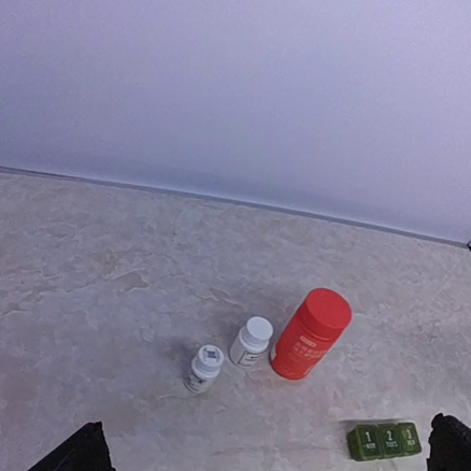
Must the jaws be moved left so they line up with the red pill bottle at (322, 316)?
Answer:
No
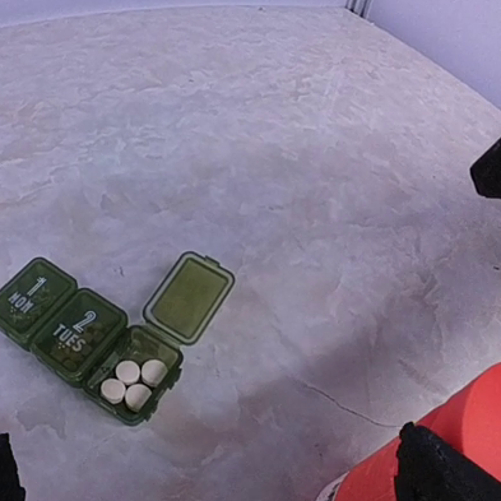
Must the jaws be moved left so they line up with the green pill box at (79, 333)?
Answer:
Yes
